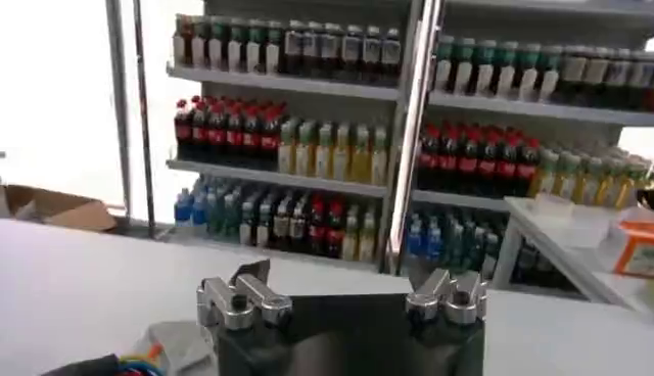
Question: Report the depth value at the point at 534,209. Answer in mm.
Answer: 994

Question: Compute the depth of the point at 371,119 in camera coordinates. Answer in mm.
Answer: 1581

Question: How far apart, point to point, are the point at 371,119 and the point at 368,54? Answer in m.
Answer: 0.405

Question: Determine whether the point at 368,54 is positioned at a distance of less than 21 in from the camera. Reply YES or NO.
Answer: NO

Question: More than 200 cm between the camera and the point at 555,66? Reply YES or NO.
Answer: NO

